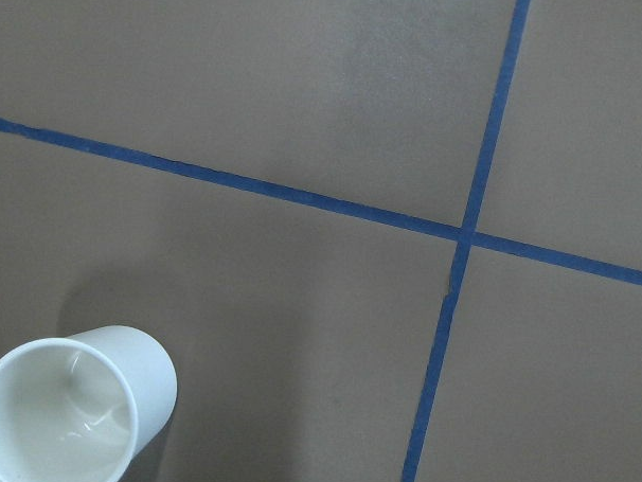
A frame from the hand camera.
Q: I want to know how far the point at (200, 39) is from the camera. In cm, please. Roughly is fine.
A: 37 cm
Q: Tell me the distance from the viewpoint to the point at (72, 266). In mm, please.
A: 364 mm
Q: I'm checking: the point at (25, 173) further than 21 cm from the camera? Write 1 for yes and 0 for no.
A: 1
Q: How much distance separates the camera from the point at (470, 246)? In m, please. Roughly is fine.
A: 0.35 m
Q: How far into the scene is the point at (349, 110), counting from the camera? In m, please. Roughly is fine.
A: 0.36 m
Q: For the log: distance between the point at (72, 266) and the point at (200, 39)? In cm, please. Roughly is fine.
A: 19 cm
